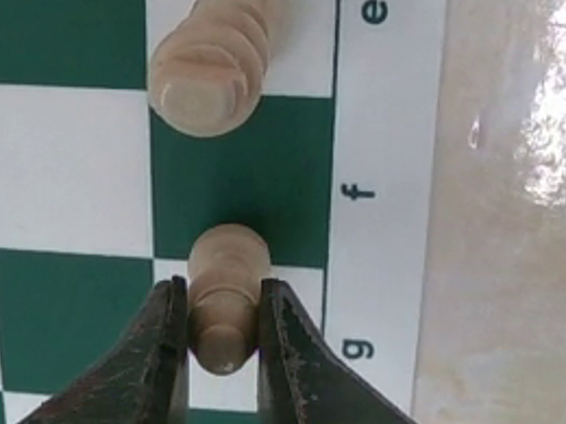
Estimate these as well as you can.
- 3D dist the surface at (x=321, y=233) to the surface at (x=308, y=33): 42 mm
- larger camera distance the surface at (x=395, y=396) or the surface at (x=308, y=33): The surface at (x=395, y=396)
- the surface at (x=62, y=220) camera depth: 181 mm
